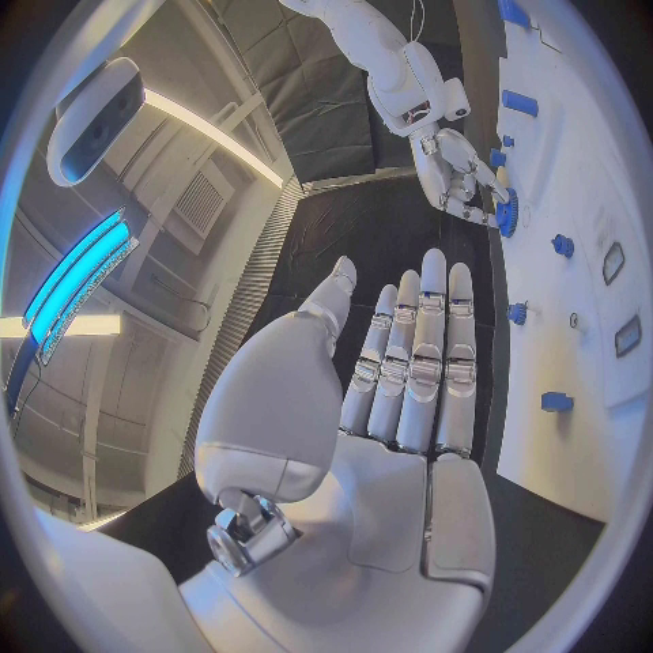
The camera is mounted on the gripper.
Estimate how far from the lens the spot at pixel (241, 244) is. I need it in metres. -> 1.909 m.
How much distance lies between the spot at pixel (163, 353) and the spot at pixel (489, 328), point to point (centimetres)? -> 273.2 cm.
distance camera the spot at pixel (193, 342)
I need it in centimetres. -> 176.3 cm.
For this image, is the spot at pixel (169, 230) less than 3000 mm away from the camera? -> Yep.
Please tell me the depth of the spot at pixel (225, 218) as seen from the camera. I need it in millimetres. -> 1868 mm.
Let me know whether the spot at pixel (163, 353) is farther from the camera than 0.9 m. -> Yep.
